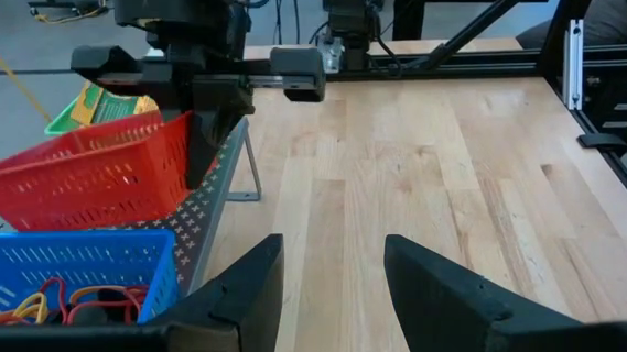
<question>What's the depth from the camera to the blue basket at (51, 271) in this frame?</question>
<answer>The blue basket at (51, 271) sits about 25.0cm away.</answer>
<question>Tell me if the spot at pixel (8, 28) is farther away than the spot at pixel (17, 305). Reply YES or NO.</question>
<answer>YES</answer>
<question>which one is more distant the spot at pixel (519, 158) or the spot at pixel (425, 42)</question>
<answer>The spot at pixel (425, 42) sits farther back.</answer>
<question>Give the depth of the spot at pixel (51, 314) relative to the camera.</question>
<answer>I'd estimate 23.5cm.</answer>
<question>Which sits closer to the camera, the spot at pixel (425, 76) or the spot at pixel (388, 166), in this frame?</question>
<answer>The spot at pixel (388, 166) is closer to the camera.</answer>
